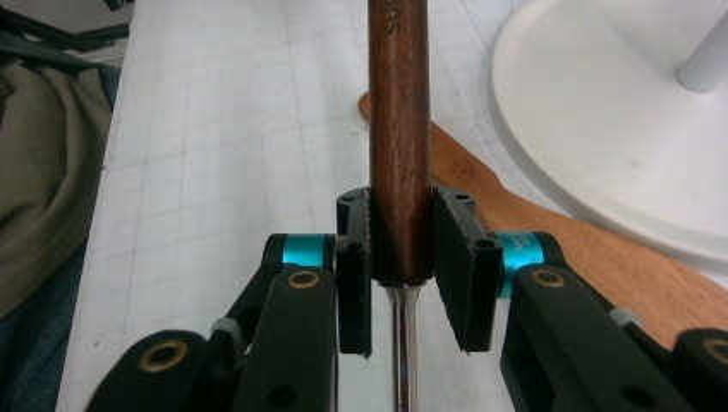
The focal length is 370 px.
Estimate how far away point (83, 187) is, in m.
0.26
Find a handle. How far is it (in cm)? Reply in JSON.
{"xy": [399, 129], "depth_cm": 10.0}
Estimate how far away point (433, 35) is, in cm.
24.9
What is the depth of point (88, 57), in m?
1.33
